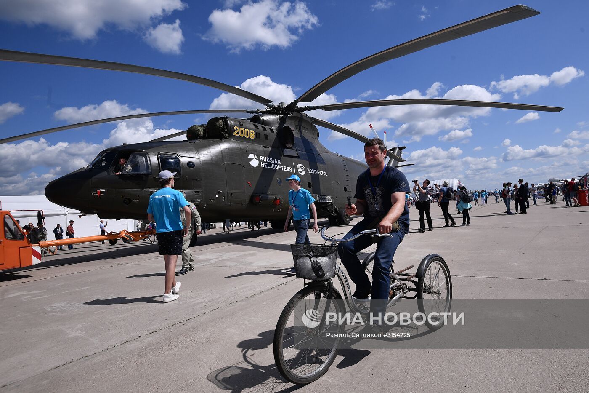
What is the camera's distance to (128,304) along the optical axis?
183 inches

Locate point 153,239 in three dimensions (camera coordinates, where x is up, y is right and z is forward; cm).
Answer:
(-251, -834, 1967)

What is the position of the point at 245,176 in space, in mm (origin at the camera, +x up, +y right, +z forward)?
(675, -1652, 11125)

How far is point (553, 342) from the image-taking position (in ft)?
8.89

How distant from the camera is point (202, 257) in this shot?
8.41 meters

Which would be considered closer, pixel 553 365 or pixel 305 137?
pixel 553 365

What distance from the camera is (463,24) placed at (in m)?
6.73

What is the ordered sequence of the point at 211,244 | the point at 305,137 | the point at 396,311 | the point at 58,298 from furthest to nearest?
the point at 305,137 → the point at 211,244 → the point at 58,298 → the point at 396,311

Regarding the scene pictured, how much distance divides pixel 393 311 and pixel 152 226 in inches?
611

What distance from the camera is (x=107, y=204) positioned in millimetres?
8609

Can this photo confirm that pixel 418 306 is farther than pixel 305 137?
No

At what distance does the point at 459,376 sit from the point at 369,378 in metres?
0.63

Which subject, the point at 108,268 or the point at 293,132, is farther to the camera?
the point at 293,132

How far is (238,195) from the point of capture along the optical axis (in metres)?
10.9

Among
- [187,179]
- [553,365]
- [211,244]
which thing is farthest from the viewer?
[211,244]

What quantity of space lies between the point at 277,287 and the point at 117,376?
2.59m

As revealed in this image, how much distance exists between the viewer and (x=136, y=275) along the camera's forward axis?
21.7 ft

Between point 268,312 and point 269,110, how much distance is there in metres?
10.1

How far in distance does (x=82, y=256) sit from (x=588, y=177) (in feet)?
122

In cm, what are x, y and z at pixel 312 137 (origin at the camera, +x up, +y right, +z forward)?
(257, 78, 1453)

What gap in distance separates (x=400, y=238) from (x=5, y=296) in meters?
6.49

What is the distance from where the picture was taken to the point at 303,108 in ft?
41.3

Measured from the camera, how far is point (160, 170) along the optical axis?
9219mm
